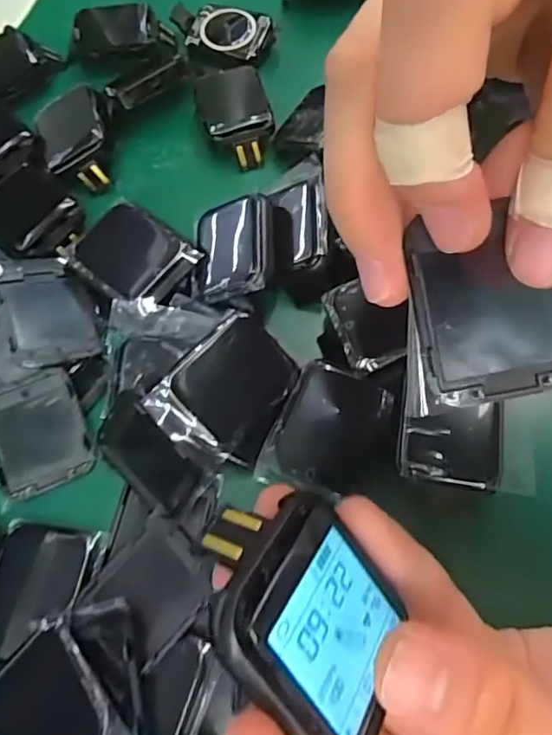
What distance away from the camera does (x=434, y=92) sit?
0.078 m

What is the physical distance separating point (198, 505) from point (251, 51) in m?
0.205

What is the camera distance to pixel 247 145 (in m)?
0.238

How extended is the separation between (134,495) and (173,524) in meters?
0.019

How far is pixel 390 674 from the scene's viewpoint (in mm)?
120

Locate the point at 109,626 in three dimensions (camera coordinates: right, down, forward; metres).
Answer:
(-0.048, 0.073, 0.197)

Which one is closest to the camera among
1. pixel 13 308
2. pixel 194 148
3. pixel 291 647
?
pixel 291 647

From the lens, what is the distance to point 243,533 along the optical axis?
0.124 meters

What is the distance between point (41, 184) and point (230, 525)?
0.614 feet

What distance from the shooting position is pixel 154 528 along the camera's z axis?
0.677ft

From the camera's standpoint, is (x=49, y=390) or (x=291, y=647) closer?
(x=291, y=647)

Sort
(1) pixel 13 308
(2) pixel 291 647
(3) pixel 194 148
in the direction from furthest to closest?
1. (3) pixel 194 148
2. (1) pixel 13 308
3. (2) pixel 291 647

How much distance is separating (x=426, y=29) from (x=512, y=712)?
0.124 meters

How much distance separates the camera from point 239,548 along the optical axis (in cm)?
12.2

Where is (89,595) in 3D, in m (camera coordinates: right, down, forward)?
(-0.056, 0.066, 0.202)

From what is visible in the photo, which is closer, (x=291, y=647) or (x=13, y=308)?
(x=291, y=647)

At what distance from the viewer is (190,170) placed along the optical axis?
24.9cm

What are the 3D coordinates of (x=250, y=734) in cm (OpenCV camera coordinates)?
(-0.3, 5.8, 11.0)

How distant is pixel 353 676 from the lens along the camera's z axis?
12.1 cm

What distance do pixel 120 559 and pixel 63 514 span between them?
2.7cm

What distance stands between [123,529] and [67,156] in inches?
5.96

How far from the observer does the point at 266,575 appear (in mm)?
118
